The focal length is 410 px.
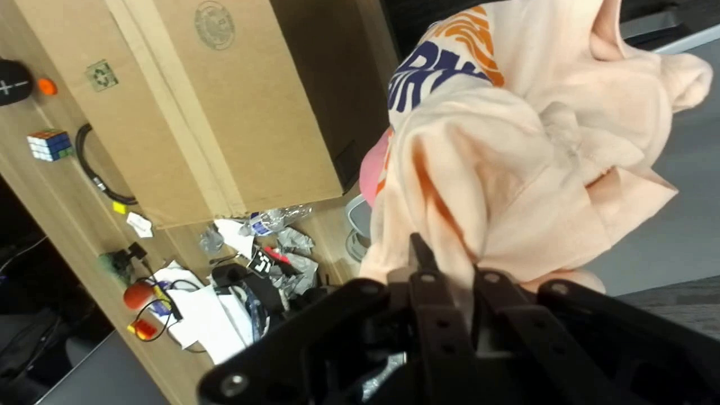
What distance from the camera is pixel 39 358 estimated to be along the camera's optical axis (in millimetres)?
2705

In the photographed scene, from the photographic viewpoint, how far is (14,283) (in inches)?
92.52

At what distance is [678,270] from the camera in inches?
34.69

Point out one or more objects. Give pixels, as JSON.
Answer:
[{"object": "peach shirt", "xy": [522, 162]}]

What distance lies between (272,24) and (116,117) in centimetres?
29.6

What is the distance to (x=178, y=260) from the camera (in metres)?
1.126

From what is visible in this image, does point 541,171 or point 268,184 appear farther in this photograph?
point 268,184

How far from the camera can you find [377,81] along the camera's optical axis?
2.261 ft

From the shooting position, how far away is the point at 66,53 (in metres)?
0.554

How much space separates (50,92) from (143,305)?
23.76 inches

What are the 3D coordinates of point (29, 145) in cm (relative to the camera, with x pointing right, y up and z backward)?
(-88.8, 15.8, -110.4)

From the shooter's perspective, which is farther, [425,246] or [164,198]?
[164,198]

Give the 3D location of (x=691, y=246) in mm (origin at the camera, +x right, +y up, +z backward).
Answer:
(679, -87, -851)

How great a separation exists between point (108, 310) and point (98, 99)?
1.050 metres

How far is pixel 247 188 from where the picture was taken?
1.840 feet

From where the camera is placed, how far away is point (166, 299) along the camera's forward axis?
47.18 inches

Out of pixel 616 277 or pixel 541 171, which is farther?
pixel 616 277

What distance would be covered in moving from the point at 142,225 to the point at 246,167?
71.2 cm
